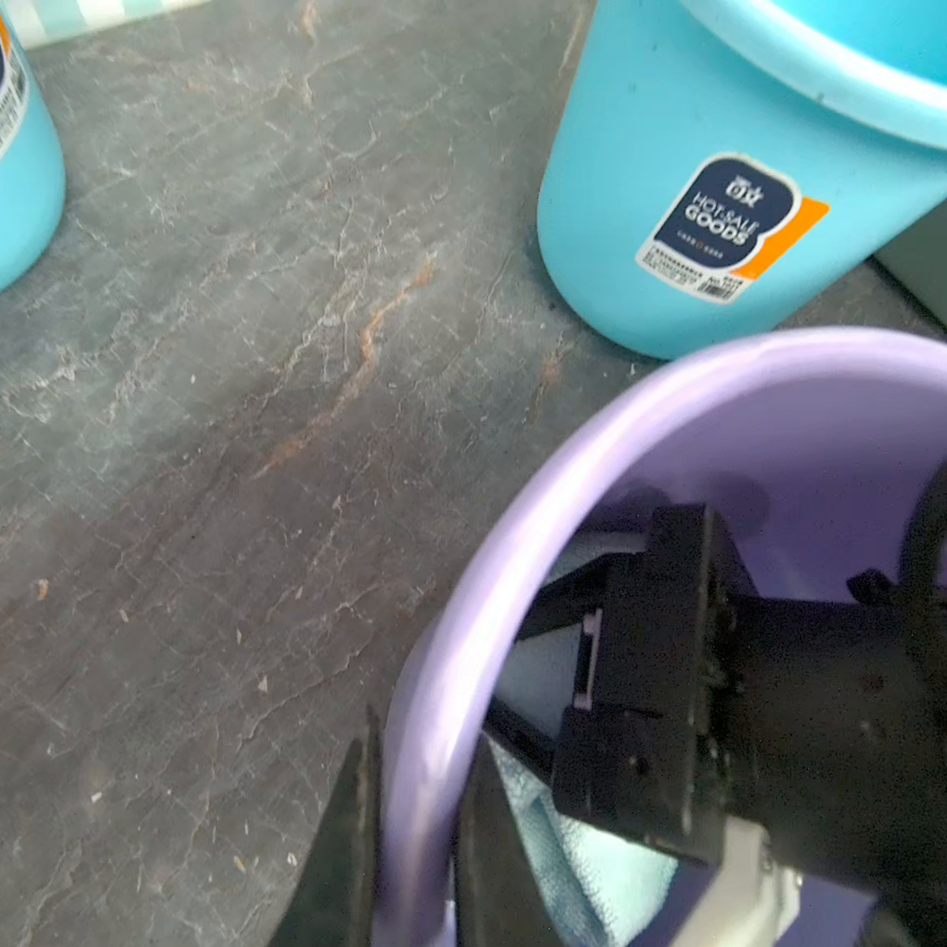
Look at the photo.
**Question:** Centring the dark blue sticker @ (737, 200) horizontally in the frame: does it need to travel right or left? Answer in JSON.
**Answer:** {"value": "left"}

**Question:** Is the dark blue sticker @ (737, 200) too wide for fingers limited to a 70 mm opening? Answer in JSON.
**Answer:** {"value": false}

